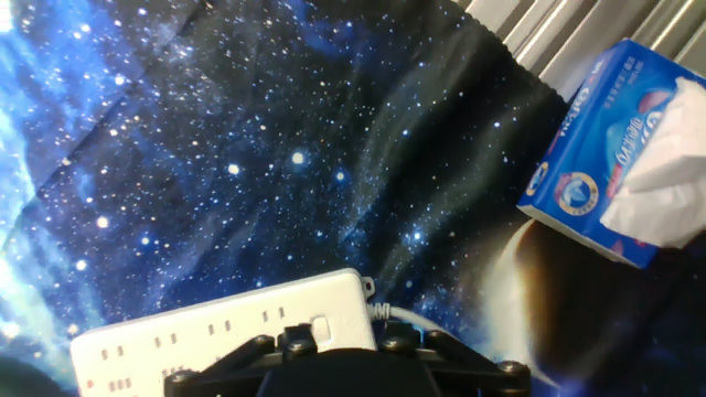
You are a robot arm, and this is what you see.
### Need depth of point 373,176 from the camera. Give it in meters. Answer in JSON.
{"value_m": 0.389}

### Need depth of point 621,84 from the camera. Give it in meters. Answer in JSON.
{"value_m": 0.350}

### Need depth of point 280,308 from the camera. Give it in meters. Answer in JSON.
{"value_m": 0.366}

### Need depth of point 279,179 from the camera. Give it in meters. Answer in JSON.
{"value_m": 0.393}

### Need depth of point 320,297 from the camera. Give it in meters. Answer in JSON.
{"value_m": 0.366}

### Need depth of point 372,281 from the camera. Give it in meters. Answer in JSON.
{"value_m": 0.390}

